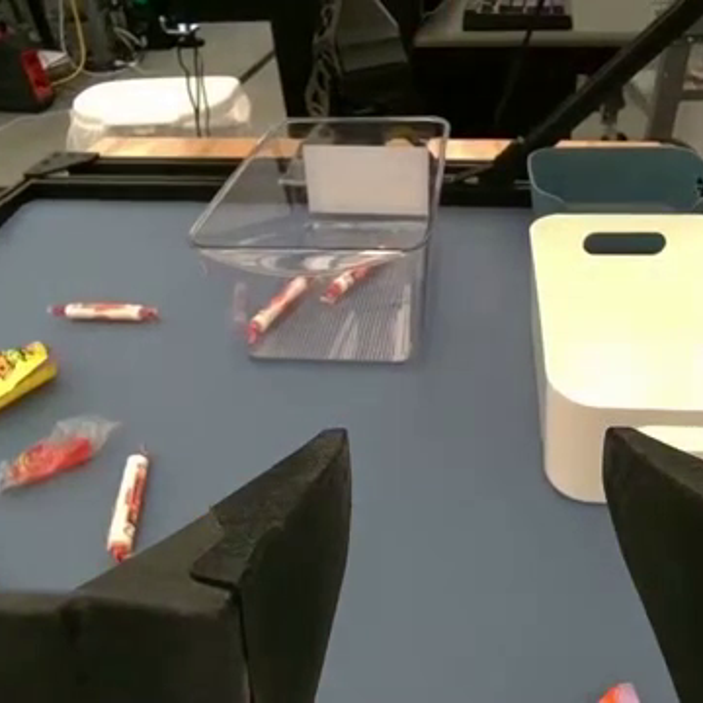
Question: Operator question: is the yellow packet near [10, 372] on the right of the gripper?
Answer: no

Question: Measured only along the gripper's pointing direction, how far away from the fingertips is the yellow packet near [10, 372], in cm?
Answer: 30.6 centimetres

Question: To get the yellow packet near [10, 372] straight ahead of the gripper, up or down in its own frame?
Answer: down

